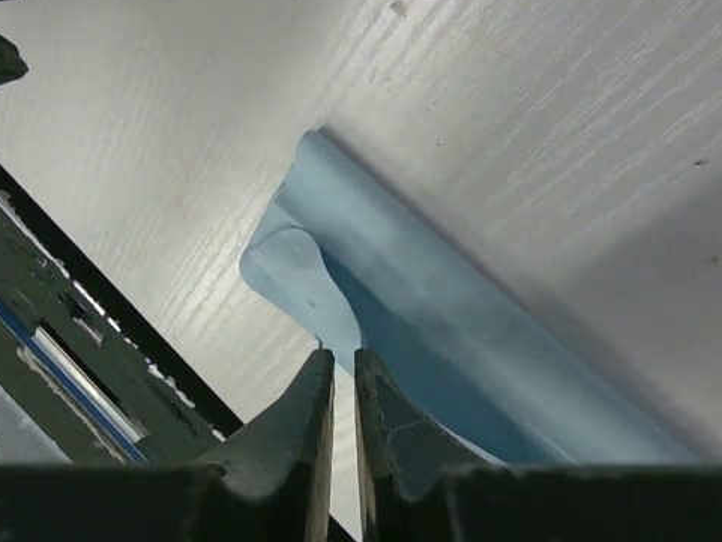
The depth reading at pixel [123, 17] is 0.17 meters.
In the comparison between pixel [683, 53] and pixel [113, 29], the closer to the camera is pixel [683, 53].
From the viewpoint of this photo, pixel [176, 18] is 0.16 meters away.
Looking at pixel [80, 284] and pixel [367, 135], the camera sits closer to pixel [367, 135].
